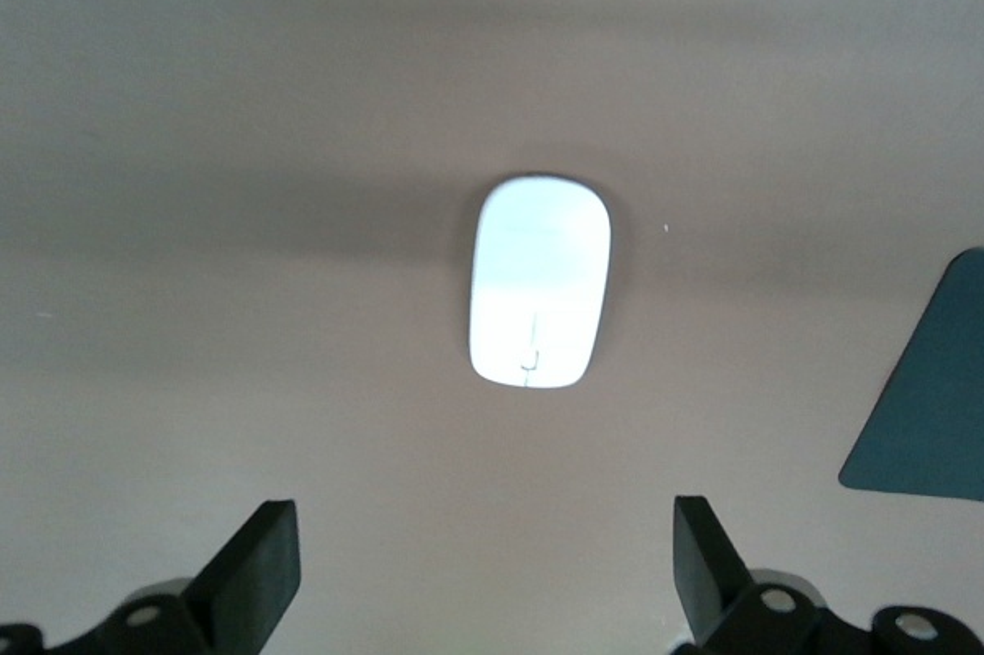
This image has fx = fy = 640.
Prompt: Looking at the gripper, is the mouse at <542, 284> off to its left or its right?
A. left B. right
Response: B

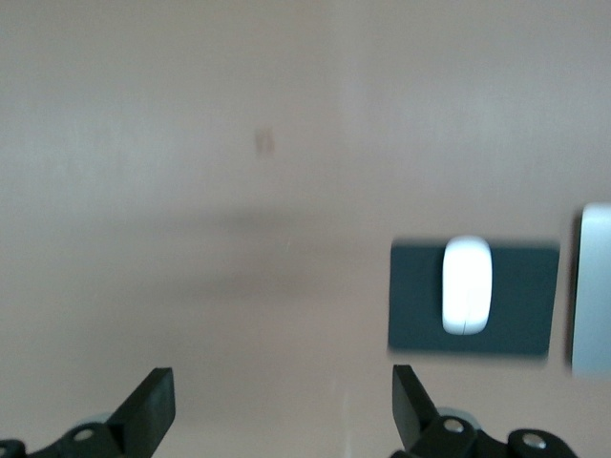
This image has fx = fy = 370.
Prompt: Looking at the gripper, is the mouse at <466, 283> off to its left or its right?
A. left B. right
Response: B

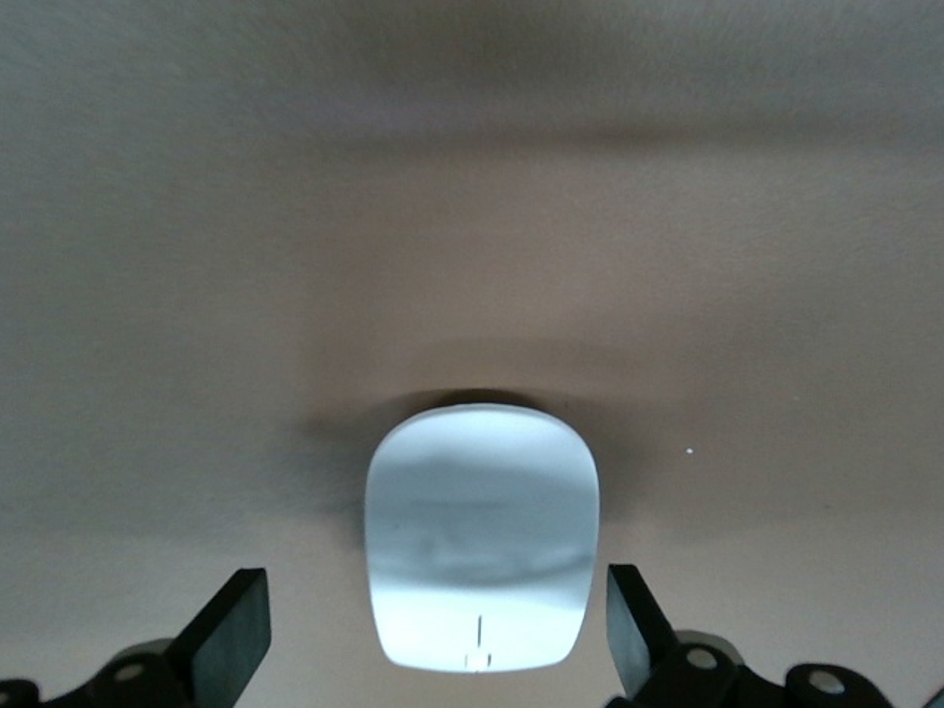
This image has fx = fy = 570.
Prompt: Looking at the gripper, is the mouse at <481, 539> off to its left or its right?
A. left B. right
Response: B

